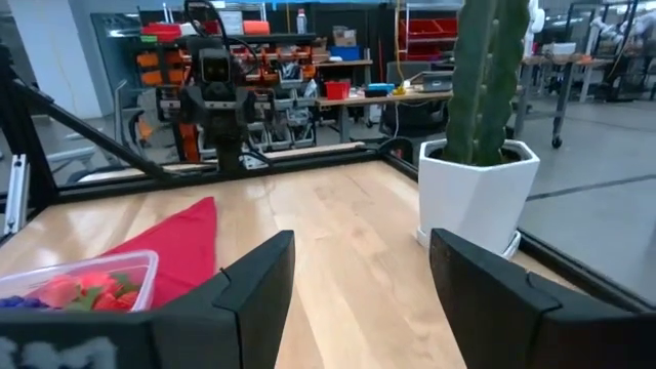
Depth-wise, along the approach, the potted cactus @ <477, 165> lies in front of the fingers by 27.3 centimeters.
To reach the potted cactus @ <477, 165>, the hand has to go right.
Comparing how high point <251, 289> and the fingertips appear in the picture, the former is lower.
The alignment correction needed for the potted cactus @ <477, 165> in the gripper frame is 16.0 centimeters right and 5.6 centimeters down.
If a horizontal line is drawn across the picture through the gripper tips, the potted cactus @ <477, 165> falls above it.
